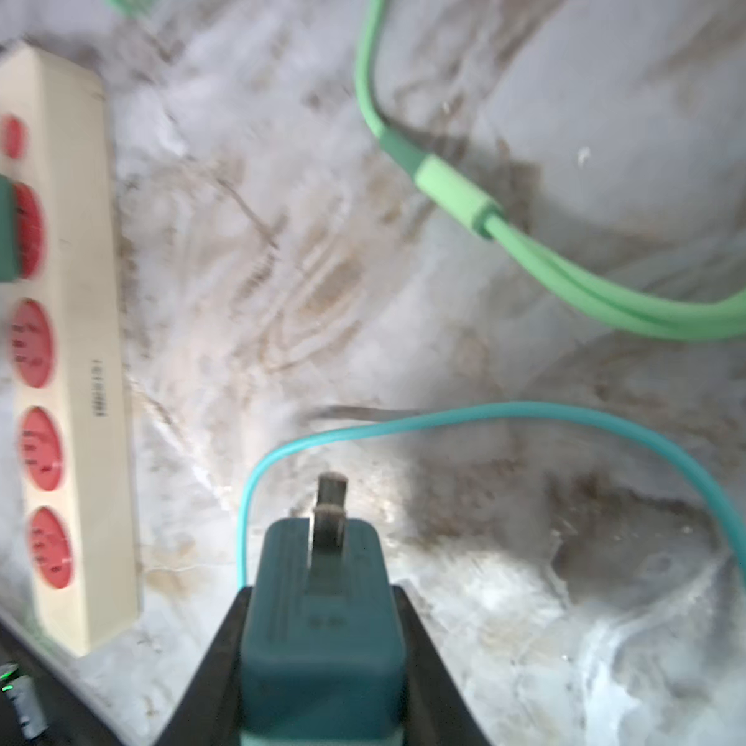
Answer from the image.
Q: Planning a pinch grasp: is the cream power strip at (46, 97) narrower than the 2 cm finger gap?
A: no
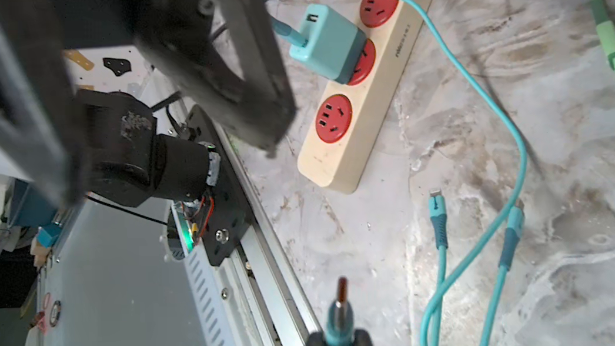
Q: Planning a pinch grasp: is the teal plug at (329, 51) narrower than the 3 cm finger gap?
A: no
